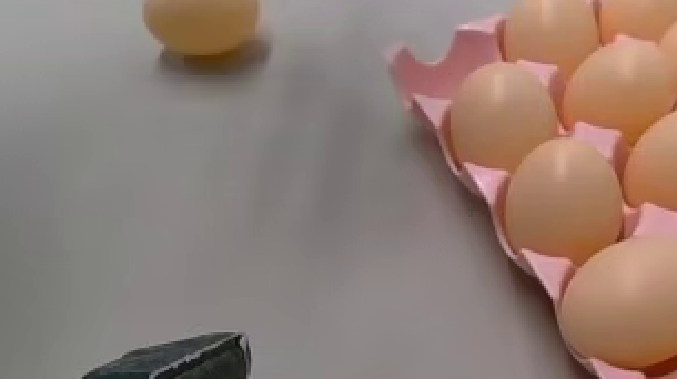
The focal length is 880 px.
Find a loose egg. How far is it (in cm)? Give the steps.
Location: (205, 9)
Endpoints: (143, 15), (258, 15)
Apparent size = 258 - 143 = 115 px
True size ≈ 4.8 cm
Depth = focal length × true size / apparent size = 880 × 4.8 / 115 = 36.7 cm
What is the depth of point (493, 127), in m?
0.31
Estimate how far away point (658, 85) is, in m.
0.32
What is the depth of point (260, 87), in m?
0.38
